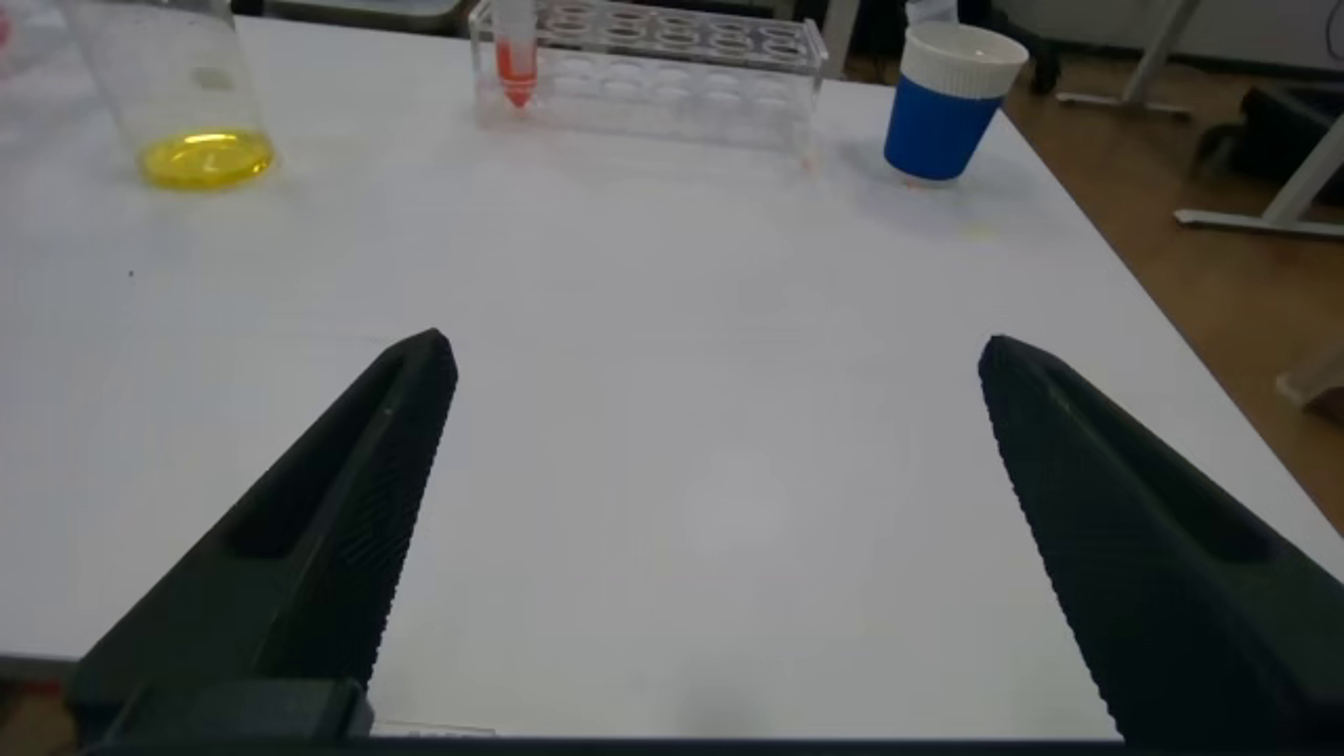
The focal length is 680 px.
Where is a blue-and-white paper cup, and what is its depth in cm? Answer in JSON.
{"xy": [962, 61], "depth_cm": 41.7}
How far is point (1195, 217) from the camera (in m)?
2.020
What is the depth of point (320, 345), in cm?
32.0
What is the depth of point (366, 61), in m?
0.557
